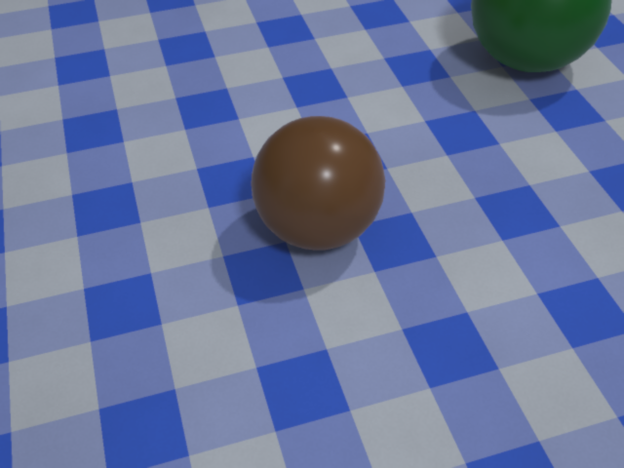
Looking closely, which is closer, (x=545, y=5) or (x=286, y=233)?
(x=286, y=233)

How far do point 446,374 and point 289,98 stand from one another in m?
0.130

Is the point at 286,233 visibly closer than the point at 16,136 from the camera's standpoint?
Yes

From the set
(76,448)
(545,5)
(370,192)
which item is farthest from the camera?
(545,5)

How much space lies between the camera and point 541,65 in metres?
0.279

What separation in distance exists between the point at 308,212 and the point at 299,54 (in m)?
0.120

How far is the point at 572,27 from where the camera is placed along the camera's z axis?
0.265 m

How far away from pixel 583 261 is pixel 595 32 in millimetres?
92

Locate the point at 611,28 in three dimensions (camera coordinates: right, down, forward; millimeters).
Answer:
(125, -86, 318)

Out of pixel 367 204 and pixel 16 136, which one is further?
pixel 16 136

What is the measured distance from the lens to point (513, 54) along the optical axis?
0.277m

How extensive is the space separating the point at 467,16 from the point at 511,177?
0.102 meters

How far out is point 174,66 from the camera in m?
0.304

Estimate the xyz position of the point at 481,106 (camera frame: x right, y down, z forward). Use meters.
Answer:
(0.063, -0.047, 0.283)

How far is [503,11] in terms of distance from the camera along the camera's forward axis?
268 mm

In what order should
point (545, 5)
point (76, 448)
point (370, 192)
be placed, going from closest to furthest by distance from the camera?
point (76, 448)
point (370, 192)
point (545, 5)

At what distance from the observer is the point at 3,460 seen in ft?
0.619

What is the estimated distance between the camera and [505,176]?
0.257 m

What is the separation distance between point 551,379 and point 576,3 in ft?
0.441

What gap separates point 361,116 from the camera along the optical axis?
0.280 meters

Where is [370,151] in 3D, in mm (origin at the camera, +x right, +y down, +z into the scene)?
(17, -23, 217)

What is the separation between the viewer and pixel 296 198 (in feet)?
0.684

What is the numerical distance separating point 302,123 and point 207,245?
51 mm
